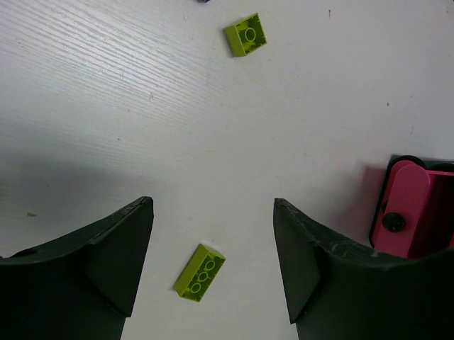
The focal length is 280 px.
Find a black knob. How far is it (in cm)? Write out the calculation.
Pixel: (393, 221)
Edge pixels: (393, 212), (393, 231)
Size in pixels = 231 - 212 = 19 px
Real size ≈ 2.9 cm
Depth = focal length · real size / size in pixels = 280 · 2.9 / 19 = 42.7 cm
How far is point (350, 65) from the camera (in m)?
0.399
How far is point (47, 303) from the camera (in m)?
0.063
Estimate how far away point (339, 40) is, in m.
0.376
